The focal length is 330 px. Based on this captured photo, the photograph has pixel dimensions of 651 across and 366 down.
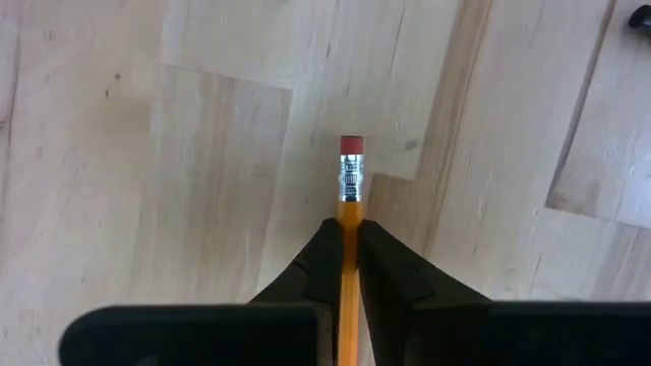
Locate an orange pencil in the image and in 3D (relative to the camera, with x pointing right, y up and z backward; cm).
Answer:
(350, 220), at (0.8, -1.2, -10.3)

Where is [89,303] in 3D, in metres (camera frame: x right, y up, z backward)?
(-0.084, -0.044, -0.117)

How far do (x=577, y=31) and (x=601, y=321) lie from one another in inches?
3.91

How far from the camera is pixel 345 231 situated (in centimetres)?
10.3

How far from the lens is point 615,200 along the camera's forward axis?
106mm

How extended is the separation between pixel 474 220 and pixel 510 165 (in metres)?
0.021

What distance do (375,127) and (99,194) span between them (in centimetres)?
9.5

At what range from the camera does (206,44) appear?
0.336ft

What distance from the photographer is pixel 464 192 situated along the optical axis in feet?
0.351

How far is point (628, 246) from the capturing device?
0.356 ft

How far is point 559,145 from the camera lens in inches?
4.10

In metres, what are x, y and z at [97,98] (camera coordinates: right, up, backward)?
(-0.073, 0.026, -0.106)

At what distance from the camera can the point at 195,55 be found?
10.3 cm

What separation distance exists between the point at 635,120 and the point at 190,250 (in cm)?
14.9

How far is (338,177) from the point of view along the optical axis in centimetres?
10.7
